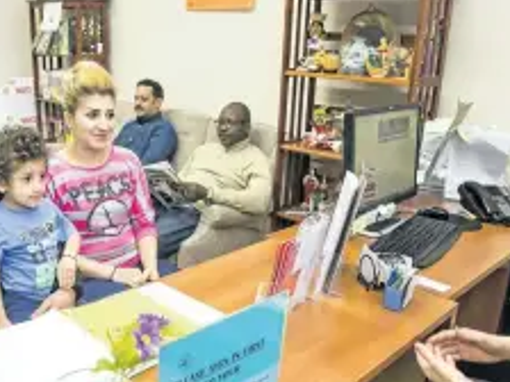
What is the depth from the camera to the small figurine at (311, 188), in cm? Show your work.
Edge pixels: (312, 168), (313, 212)
True span across the line of sight ≈ 15.7 cm
Span in pixels = √((313 − 312)² + (212 − 168)²) = 44 px
Focal length ≈ 520 px
Distance from the camera = focal length × true span ÷ span in pixels = 520 × 15.7 ÷ 44 = 185.5 cm
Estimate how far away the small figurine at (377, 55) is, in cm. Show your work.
Edge pixels: (381, 38), (383, 77)
True span across the line of sight ≈ 17.1 cm
Span in pixels = √((383 − 381)² + (77 − 38)²) = 39 px
Distance from the camera = focal length × true span ÷ span in pixels = 520 × 17.1 ÷ 39 = 228.0 cm
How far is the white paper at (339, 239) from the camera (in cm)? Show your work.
Edge pixels: (356, 174), (318, 294)
True span across the line of sight ≈ 28.8 cm
Span in pixels = √((356 − 318)² + (294 − 174)²) = 126 px
Distance from the camera = focal length × true span ÷ span in pixels = 520 × 28.8 ÷ 126 = 118.9 cm
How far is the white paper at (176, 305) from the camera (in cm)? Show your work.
Edge pixels: (142, 286), (214, 322)
True span across the line of sight ≈ 17.7 cm
Span in pixels = √((214 − 142)² + (322 − 286)²) = 80 px
Distance from the camera = focal length × true span ÷ span in pixels = 520 × 17.7 ÷ 80 = 115.0 cm
